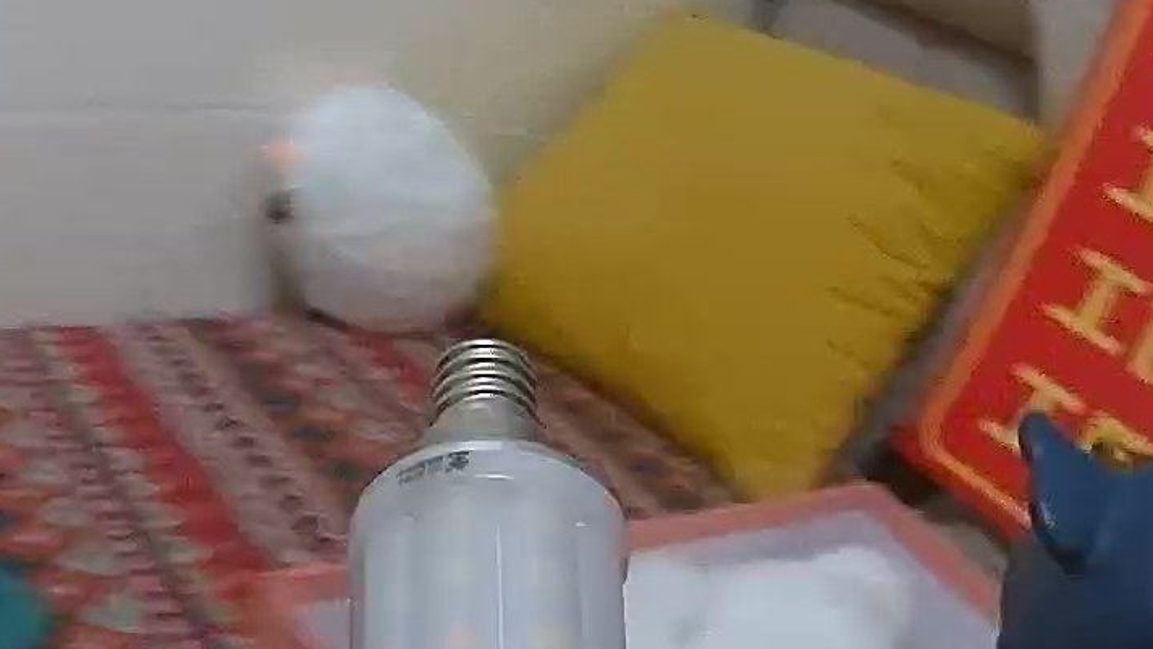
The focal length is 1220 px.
> From this photo, how wide is the white fluffy ball near [388, 203]?
6.1 in
> Range to the white fluffy ball near [388, 203]?
33.2 in
